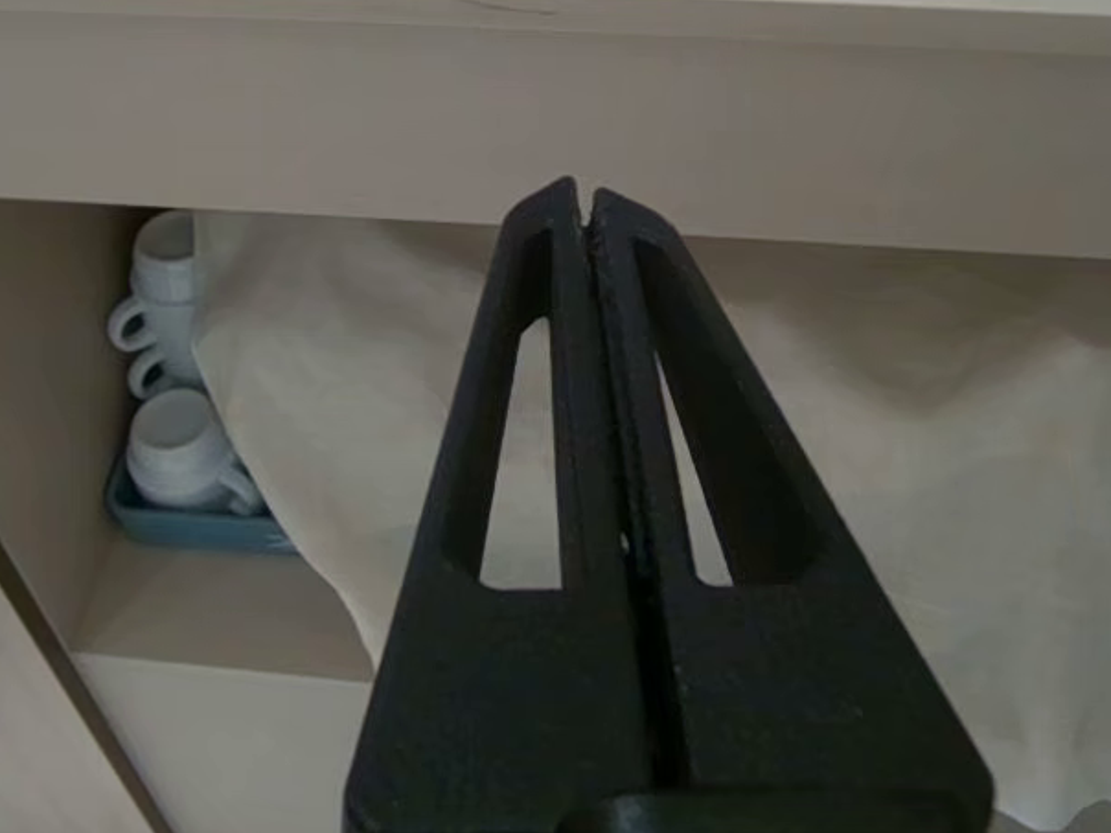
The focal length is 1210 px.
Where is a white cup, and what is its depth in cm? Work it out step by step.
Position in the image: (190, 477)
Edges: (149, 399), (207, 510)
Apparent size = sqrt((207 - 149)**2 + (510 - 399)**2) = 125 px
Physical size ~ 8.0 cm
Depth = focal length * physical size / apparent size = 1210 * 8.0 / 125 = 77.4 cm
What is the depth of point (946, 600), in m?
0.672
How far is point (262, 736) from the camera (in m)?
0.795
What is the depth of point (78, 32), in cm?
39.6
